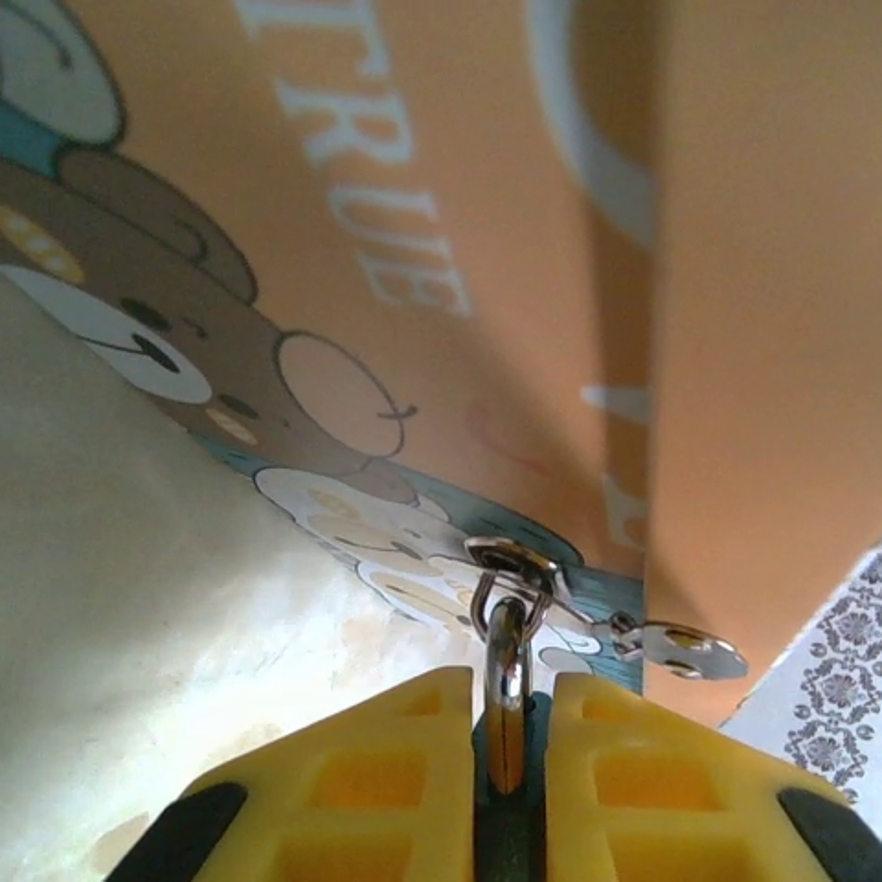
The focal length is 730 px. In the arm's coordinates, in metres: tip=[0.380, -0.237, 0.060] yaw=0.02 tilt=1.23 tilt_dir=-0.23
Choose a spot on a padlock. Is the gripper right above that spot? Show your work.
Padlock: at (506, 647)
Spot straight below the gripper: (225, 612)
Gap right in the image ≈ -0.001 m
Gap up in the image ≈ 0.014 m, ignoring height (the point only appears below the landing spot because of the viewpoint)
Image right, in the arm's axes = (cos(yaw), sin(yaw)) = (cos(0.02), sin(0.02)) = (1.000, 0.020)
Image up, in the arm's axes = (-sin(yaw), cos(yaw)) = (-0.020, 1.000)
Move = gap right * image right + gap up * image up = -0.001 * (1.000, 0.020) + 0.014 * (-0.020, 1.000) = (-0.001, 0.014) m
Goal = tip + move = (0.380, -0.237) + (-0.001, 0.014) = (0.379, -0.223) m
Distance to move = sqrt((-0.001)^2 + 0.014^2) = 0.014 m
Lined up (within 0.02 m)? 0.014 < 0.02, so yes
